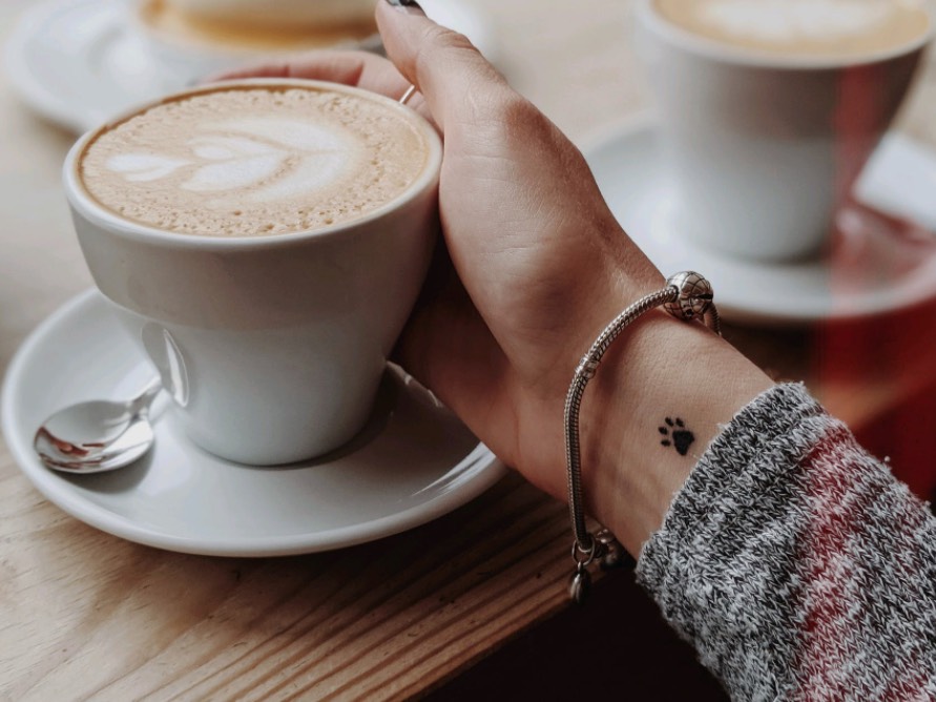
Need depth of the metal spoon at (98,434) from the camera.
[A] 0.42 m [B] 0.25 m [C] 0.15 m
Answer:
A
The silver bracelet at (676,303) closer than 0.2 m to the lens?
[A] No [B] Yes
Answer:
A
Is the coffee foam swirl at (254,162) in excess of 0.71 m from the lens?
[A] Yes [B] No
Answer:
B
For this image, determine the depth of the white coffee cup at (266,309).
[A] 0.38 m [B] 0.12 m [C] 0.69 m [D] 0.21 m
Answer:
A
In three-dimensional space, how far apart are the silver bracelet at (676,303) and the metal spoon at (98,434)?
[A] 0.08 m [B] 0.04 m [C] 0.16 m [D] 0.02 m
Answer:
C
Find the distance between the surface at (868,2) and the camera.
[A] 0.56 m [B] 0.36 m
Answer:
A
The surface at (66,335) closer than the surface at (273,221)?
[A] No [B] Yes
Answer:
A
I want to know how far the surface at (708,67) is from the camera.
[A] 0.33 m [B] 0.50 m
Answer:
B
